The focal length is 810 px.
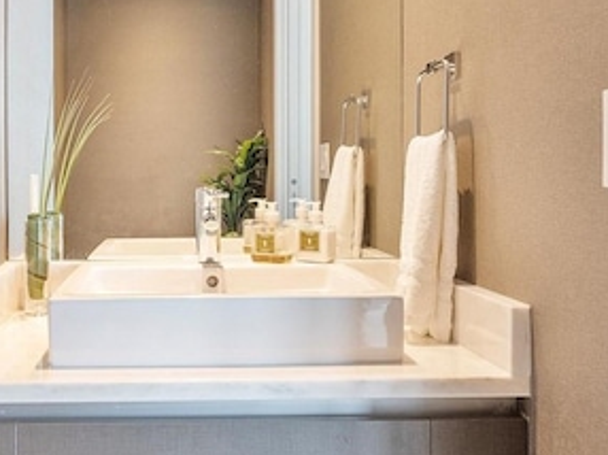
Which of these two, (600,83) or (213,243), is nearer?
(600,83)

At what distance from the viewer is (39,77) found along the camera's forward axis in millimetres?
1603

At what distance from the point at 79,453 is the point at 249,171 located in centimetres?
84

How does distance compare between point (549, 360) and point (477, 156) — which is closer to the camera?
point (549, 360)

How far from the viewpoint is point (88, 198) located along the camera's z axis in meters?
1.65

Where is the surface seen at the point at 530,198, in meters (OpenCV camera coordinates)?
(0.30, -0.04, 1.14)

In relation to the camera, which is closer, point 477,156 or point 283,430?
point 283,430

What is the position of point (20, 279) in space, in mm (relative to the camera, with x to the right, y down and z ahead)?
(-558, 103, 1537)

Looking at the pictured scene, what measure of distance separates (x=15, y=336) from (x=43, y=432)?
321 millimetres

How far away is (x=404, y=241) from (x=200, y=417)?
1.60 feet

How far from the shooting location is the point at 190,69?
5.49ft

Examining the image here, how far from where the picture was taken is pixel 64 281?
1.56 metres

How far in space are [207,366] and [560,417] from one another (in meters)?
0.46

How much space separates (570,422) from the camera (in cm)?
105

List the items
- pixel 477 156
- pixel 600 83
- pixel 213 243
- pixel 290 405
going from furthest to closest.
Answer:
1. pixel 213 243
2. pixel 477 156
3. pixel 290 405
4. pixel 600 83

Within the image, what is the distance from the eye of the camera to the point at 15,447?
104cm

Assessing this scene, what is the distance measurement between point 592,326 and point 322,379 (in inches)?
13.3

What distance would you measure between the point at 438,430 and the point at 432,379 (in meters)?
0.07

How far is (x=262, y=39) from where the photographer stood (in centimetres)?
178

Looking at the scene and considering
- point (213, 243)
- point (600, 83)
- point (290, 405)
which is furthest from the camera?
point (213, 243)

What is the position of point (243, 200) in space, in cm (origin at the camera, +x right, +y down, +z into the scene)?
(-13, -6, 175)

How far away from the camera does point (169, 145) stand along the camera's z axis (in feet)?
5.44

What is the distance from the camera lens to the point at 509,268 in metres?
1.22
